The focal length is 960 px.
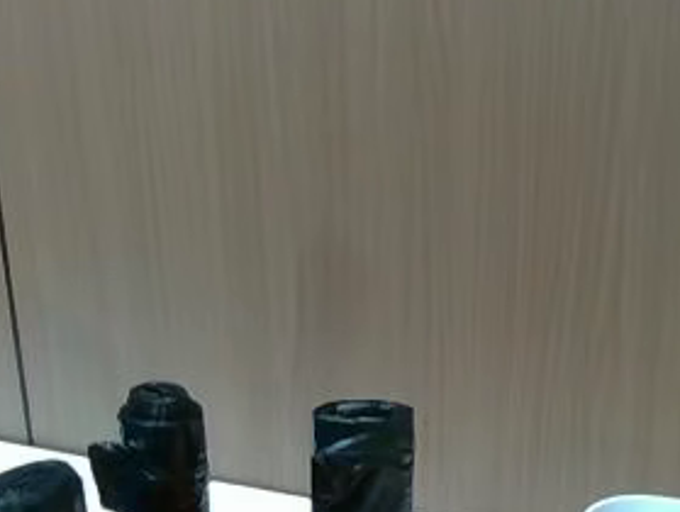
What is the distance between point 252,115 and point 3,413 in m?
0.329

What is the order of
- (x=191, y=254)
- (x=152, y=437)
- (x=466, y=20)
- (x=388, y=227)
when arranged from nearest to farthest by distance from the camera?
(x=152, y=437), (x=466, y=20), (x=388, y=227), (x=191, y=254)

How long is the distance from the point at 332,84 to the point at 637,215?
19.9 cm

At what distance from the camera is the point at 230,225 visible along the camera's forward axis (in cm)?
64.4

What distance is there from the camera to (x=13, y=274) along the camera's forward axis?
0.722 m

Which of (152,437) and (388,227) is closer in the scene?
(152,437)

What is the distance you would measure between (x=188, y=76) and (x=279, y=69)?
0.210 feet

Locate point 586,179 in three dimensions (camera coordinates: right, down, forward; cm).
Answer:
(14.2, -4.4, 54.3)

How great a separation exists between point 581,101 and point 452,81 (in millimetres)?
76

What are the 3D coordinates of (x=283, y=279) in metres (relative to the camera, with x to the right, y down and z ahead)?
(-0.036, 0.016, 0.639)

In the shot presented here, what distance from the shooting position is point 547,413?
592 mm

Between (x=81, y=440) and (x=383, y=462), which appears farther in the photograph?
(x=81, y=440)

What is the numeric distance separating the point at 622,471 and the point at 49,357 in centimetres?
42.2

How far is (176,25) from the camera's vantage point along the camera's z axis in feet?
2.037

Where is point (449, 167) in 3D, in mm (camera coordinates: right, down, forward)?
(66, -53, 575)

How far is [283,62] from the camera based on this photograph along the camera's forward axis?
59.9 centimetres

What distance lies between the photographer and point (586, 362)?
1.877ft

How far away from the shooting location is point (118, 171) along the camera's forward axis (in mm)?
666

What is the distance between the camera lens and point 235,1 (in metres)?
0.602

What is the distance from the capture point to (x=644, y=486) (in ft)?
1.903

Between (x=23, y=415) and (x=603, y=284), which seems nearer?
(x=603, y=284)

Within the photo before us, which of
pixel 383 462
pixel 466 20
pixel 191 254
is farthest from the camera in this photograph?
pixel 191 254
